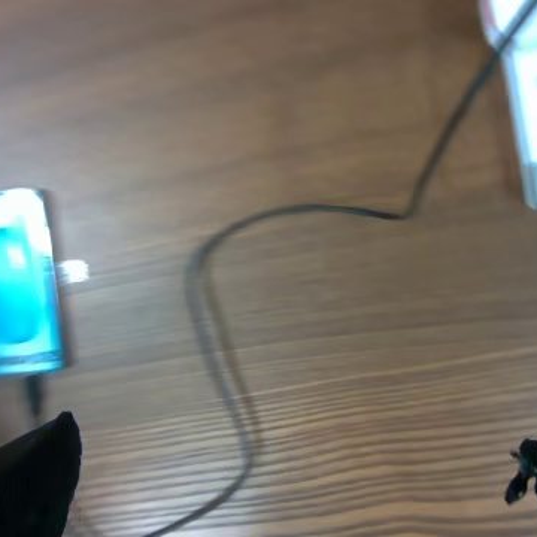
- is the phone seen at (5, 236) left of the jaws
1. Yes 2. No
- 1. Yes
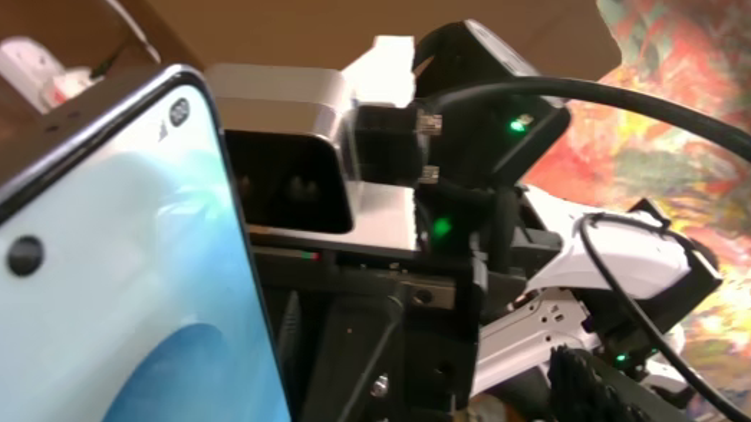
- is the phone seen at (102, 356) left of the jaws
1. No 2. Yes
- 2. Yes
